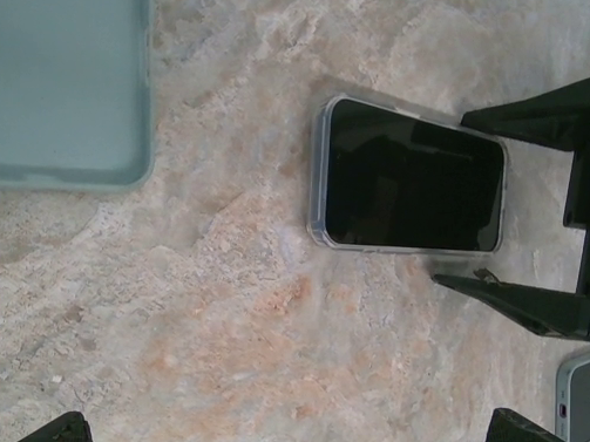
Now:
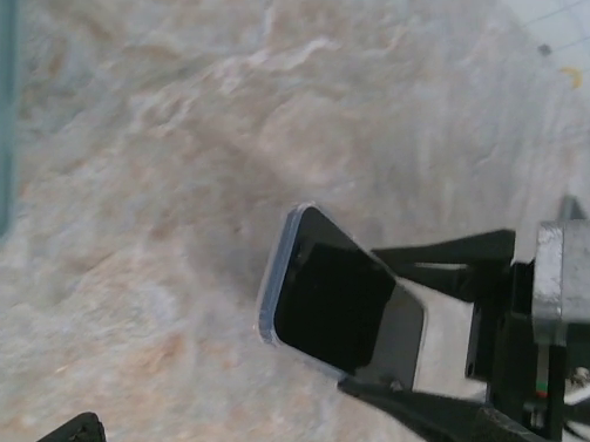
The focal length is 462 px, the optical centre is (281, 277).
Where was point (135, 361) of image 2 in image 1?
[265, 304]
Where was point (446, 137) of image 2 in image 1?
[586, 52]
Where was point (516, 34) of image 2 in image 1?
out of view
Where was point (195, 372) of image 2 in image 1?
[320, 315]
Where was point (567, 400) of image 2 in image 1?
moved
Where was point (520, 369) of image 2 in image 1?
moved
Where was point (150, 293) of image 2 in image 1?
[279, 234]
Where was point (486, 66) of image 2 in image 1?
out of view
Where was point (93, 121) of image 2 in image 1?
[221, 46]
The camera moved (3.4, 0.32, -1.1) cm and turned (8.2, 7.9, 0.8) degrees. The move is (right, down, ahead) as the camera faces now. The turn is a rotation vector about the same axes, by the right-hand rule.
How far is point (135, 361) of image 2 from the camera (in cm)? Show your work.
Same point in image 1: (265, 304)
Lens distortion: small
With the camera's turn undone = (265, 304) rotated by (-8.2, -7.9, -0.8) degrees = (200, 373)
Shift in x = 200 - 135 = 65 px
Pixels from centre = 200 - 281 = -81 px
Depth = (focal length * move right - pixels from centre * move ahead) / shift = (462 * 3.4 - (-81) * (-1.1)) / 65 = (1570.8 - 89.1) / 65 = 1481.7 / 65 = 22.8 cm
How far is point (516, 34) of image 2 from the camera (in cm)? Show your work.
Same point in image 1: out of view, so can't triangulate
Estimated depth: about 53.6 cm
